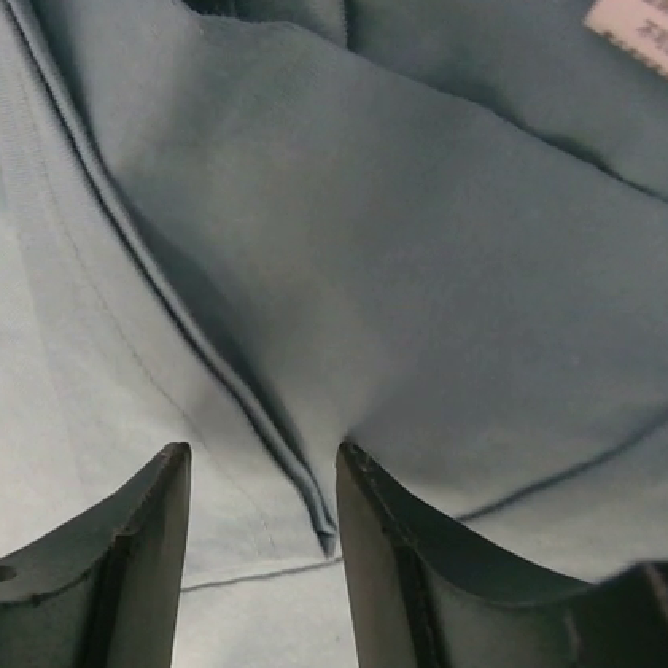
Query: Find the depth of the cloth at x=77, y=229.
Result: 15.1 centimeters
Query: gripper to the cloth: go left or go right?
Result: left
